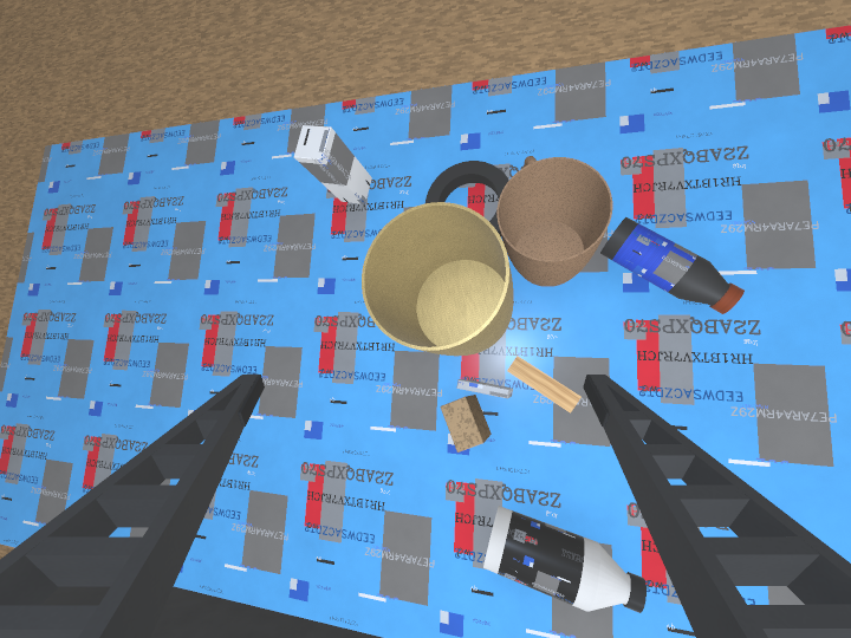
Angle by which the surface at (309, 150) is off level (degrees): 0
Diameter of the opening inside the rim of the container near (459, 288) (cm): 13
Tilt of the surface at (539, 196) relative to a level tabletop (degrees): 87
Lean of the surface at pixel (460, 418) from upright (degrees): 90
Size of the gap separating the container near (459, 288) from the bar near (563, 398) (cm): 3
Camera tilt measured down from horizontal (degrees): 72
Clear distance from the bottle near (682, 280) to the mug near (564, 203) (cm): 1
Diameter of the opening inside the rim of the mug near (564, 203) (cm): 10
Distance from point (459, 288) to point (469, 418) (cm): 17
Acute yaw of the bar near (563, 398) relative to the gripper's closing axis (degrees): 35
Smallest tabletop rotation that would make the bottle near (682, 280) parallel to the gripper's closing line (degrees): 37
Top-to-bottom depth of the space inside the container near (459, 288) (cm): 15
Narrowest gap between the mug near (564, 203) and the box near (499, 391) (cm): 12
